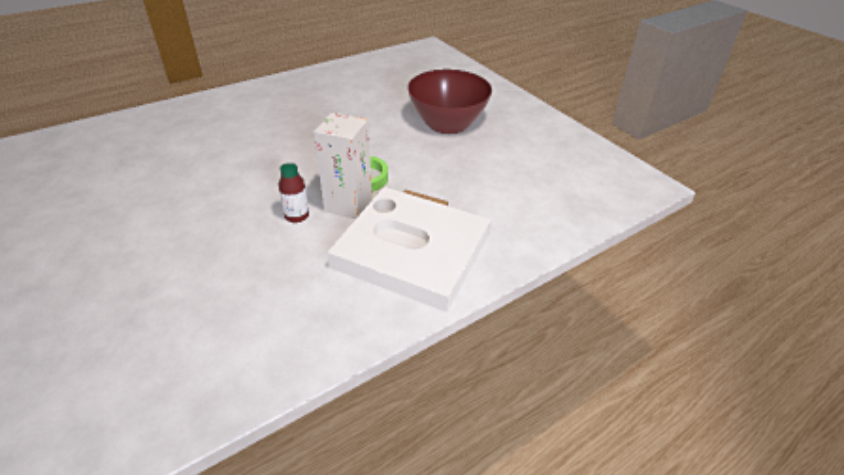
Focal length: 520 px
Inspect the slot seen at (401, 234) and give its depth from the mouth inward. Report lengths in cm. 2.1
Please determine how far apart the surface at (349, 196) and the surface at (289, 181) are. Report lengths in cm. 11.0
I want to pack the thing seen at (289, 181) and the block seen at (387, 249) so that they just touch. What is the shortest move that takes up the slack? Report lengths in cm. 10.6
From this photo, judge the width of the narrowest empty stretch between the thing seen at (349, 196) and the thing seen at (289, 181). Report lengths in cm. 2.8
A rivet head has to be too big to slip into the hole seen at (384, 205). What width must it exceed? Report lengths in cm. 4.2
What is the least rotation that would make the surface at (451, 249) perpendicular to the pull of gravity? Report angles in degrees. 0
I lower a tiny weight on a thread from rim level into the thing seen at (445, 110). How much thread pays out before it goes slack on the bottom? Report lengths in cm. 9.2
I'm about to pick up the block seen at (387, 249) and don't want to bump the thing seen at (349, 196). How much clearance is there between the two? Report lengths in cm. 1.8
